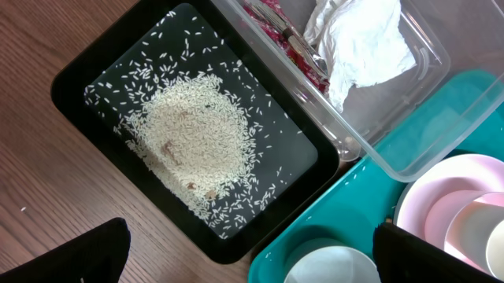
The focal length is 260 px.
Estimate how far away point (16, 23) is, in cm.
28.1
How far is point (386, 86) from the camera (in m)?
0.322
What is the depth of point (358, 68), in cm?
29.3
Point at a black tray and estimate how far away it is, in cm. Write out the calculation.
Position in the image: (224, 251)
Opposite edges: (110, 28), (284, 221)
Apparent span = √((284 − 110)² + (221 − 28)²) = 260 px
True span ≈ 28.8 cm
Depth = focal length × true span ÷ apparent span = 260 × 28.8 ÷ 260 = 28.8 cm
